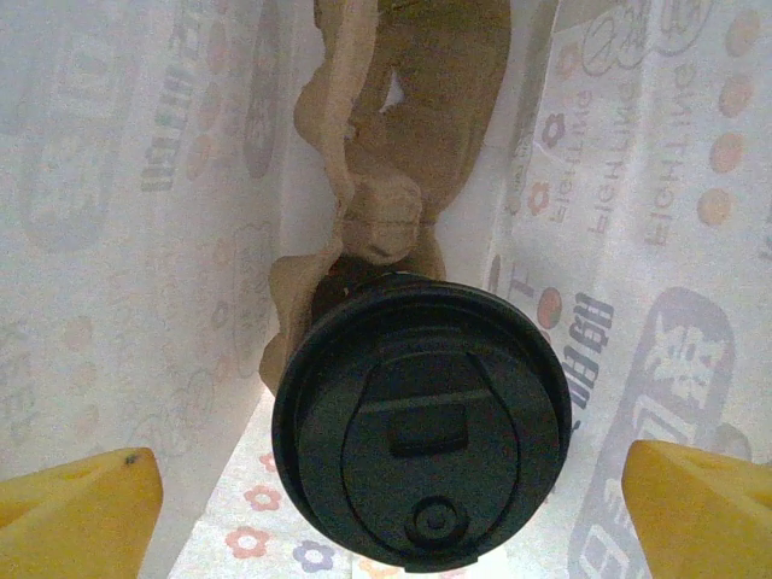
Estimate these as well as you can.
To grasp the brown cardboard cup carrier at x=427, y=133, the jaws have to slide right.
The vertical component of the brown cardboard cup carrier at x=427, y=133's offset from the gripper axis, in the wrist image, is 45mm up.
